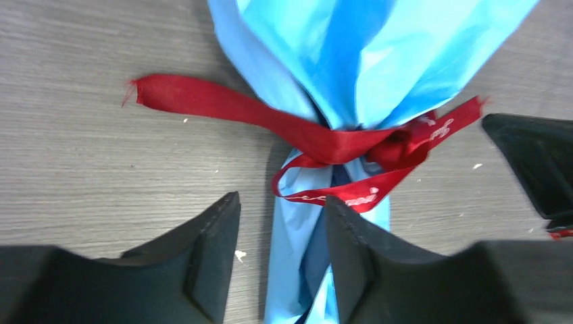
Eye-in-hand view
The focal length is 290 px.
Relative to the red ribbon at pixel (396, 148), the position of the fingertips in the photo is lower.
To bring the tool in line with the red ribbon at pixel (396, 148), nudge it right.
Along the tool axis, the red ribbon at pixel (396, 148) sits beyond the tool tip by 1.9in.
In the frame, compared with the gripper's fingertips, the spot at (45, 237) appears lower.
